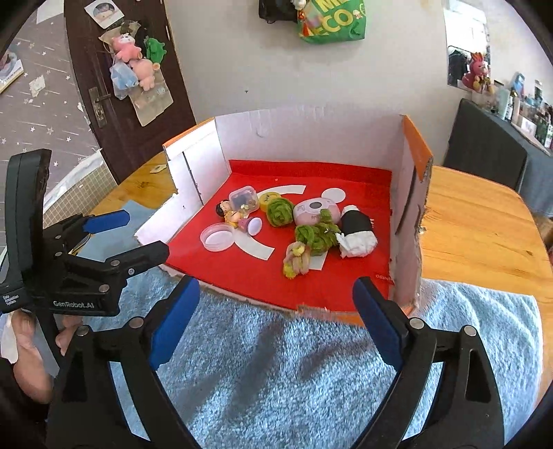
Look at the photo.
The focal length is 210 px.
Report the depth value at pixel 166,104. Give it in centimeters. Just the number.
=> 120.0
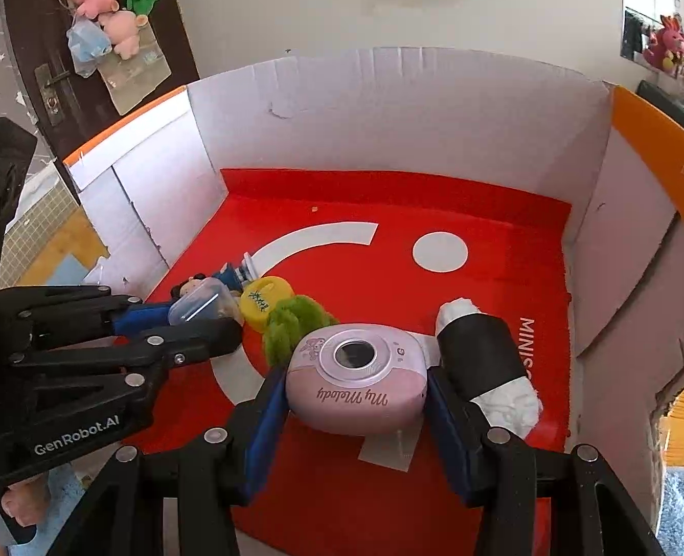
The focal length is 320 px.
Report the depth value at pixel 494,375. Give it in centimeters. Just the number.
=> 9.6
